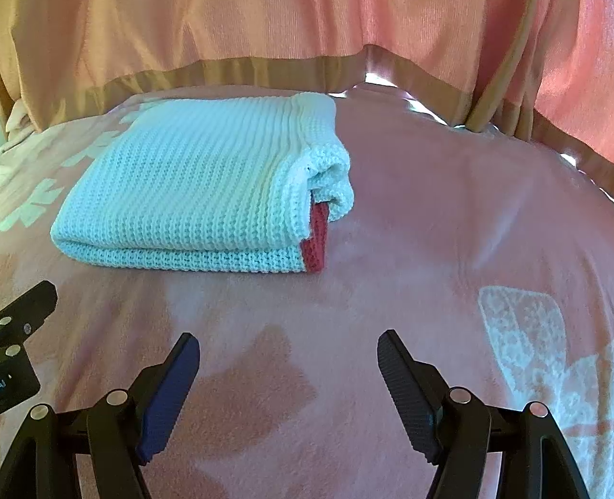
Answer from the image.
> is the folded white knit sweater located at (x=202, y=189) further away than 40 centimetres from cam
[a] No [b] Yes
a
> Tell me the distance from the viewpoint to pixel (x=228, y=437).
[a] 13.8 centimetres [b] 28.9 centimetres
a
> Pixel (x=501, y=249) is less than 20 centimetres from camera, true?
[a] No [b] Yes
a
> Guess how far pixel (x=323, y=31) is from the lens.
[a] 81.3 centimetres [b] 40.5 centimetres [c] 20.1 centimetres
b
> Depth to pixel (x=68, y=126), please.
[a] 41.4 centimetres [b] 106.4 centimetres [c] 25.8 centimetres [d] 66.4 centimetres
a
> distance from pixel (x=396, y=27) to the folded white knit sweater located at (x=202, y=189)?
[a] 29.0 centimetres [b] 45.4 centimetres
b
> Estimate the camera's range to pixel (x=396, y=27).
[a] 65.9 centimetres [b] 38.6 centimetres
b
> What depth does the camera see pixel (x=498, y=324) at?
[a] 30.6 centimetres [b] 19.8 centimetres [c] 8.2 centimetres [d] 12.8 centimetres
b
